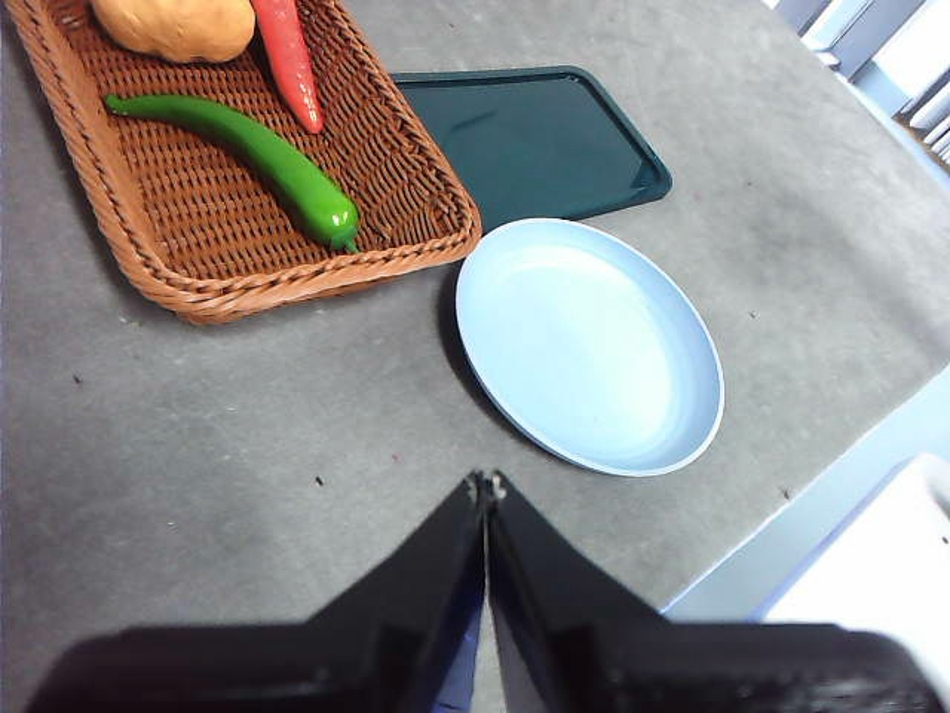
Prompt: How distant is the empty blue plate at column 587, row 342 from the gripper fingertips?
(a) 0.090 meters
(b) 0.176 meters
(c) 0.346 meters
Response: c

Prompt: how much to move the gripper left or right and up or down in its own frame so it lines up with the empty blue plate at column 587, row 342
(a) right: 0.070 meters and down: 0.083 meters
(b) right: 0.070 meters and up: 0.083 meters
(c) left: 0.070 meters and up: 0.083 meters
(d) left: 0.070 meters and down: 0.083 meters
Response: a

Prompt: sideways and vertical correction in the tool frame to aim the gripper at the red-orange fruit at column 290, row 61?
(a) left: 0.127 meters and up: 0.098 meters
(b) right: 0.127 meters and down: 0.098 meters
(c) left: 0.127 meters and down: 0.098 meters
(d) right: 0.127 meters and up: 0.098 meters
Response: a

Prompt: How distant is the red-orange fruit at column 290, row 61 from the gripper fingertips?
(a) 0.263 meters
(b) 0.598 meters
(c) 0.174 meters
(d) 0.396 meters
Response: d

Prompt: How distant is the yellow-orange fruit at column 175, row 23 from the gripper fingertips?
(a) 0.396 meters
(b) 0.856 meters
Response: a

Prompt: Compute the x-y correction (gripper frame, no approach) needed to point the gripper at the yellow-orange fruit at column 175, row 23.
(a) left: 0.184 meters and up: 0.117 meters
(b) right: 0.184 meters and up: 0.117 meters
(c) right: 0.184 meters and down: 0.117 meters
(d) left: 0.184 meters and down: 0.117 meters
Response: a

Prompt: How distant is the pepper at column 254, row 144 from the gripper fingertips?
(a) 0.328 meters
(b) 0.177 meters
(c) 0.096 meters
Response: a

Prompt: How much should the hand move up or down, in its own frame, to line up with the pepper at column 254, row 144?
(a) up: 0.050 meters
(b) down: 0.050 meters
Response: a

